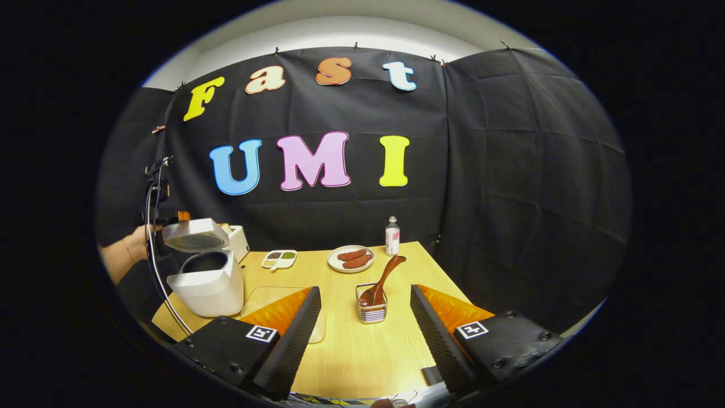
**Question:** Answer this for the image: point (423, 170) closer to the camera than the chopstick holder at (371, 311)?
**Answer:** No.

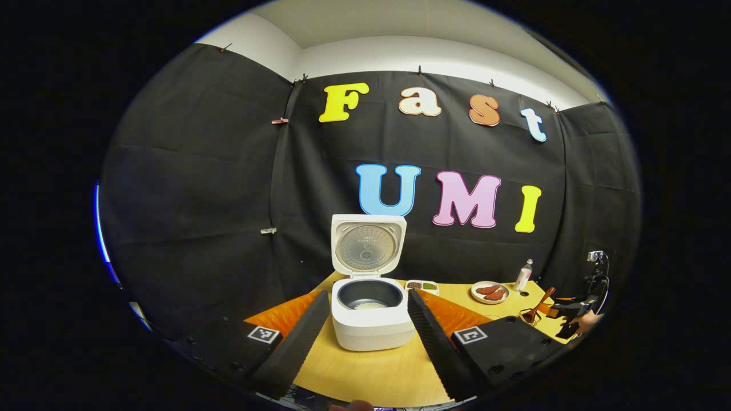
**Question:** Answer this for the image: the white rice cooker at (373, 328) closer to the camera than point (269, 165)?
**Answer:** Yes.

